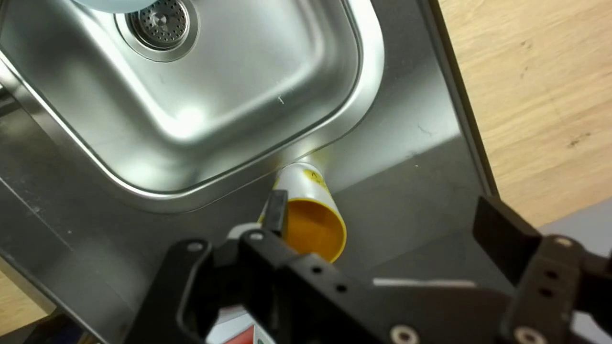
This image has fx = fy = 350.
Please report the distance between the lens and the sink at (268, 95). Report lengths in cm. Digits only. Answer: 55.3
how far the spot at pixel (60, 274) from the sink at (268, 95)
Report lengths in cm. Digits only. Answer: 40.6
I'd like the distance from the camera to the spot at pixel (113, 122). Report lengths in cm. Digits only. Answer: 50.4
